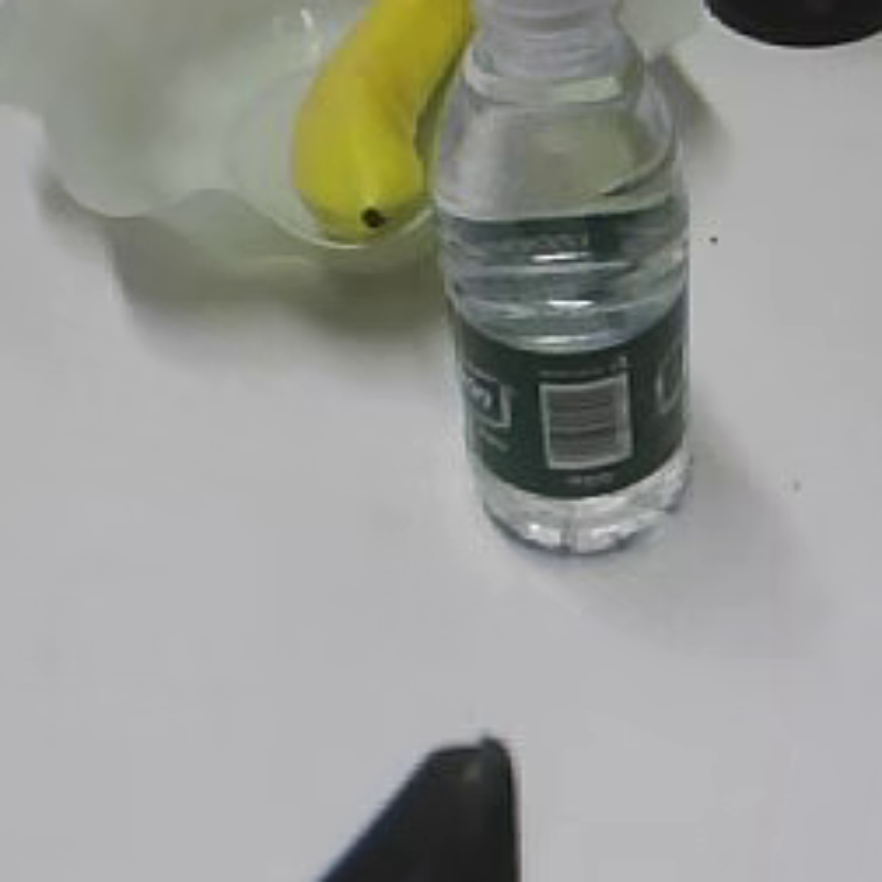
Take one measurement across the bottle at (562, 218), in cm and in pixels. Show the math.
Actual size ≈ 5.4 cm
Endpoints: (439, 230), (686, 208)
Apparent size = √((686 - 439)² + (230 - 208)²) = 248 px
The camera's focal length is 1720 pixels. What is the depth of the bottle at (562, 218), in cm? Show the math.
Distance from the camera = focal length × actual size / apparent size = 1720 × 5.4 / 248 = 37.5 cm
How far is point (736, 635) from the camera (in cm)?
42.7
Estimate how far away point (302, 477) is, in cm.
46.5
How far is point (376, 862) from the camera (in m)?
0.10
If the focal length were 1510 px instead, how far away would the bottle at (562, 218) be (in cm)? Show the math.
Distance from the camera = focal length × actual size / apparent size = 1510 × 5.4 / 248 = 32.9 cm
